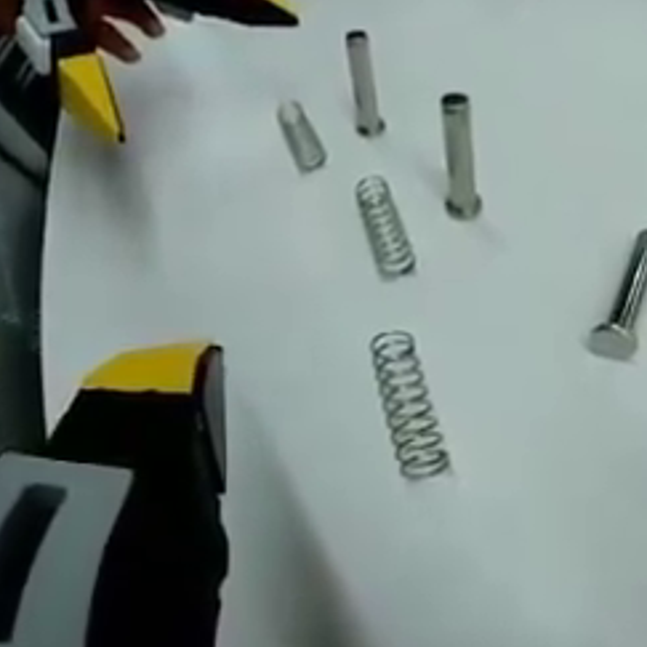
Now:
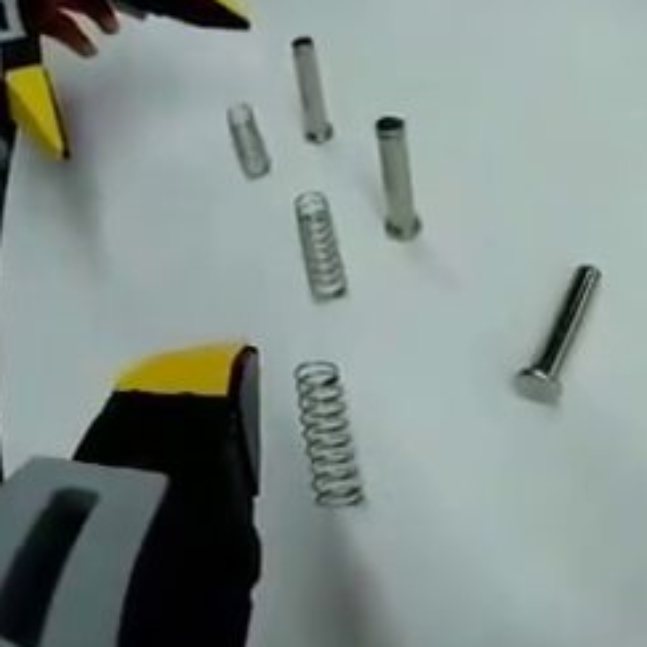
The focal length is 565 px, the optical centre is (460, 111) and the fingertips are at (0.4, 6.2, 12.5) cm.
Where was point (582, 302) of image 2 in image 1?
out of view
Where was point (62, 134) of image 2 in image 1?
[118, 120]
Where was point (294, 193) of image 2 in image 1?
[353, 179]
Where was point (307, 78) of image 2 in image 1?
[360, 71]
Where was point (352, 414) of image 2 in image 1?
[428, 383]
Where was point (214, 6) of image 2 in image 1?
[263, 4]
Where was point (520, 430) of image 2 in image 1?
[595, 389]
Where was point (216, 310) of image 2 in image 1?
[277, 296]
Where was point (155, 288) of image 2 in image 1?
[209, 280]
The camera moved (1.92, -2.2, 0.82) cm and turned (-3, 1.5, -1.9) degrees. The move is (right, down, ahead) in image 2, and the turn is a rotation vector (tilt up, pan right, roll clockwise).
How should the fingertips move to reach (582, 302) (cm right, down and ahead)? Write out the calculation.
Match in image 1: out of view, so can't triangulate
Depth ≈ 20.5 cm
Right of the camera ≈ 4.7 cm
Down from the camera ≈ 7.3 cm
From the fingertips = (right, down, depth) - fingertips = (4.7, 7.3, 20.5) - (0.4, 6.2, 12.5) = (4.3, 1.1, 8.0) cm
Would the fingertips close on that exact spot? no
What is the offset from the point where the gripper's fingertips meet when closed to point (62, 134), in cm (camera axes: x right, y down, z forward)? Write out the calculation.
Match in image 1: (118, 120)
Lens distortion: too large to triangulate
Depth ≈ 19.9 cm
Right of the camera ≈ -17.1 cm
Down from the camera ≈ 1.0 cm
From the fingertips = (right, down, depth) - fingertips = (-17.1, 1.0, 19.9) - (0.4, 6.2, 12.5) = (-17.5, -5.2, 7.4) cm
Would the fingertips close on that exact spot? no
